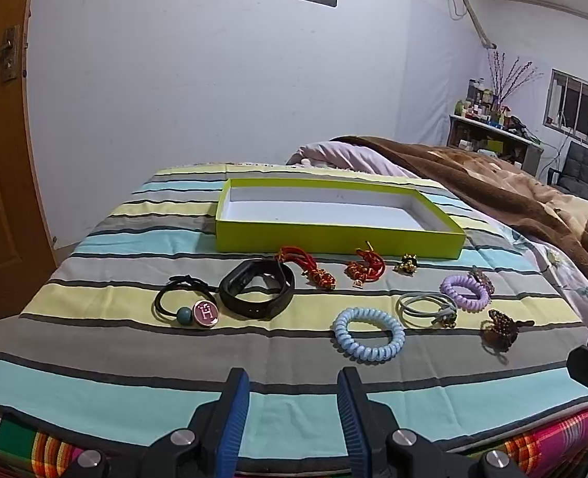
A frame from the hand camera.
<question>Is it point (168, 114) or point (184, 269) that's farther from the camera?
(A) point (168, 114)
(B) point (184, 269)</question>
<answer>A</answer>
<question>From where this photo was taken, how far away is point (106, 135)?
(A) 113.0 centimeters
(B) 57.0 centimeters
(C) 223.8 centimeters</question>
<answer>A</answer>
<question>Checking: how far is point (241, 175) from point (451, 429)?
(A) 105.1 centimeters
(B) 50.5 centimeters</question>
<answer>B</answer>
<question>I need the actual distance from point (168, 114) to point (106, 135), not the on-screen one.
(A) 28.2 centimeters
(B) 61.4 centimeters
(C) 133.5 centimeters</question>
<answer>A</answer>
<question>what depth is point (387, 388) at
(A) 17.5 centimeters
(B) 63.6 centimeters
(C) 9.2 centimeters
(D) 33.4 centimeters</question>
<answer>A</answer>
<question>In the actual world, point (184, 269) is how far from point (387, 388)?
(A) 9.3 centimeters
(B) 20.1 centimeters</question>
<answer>B</answer>
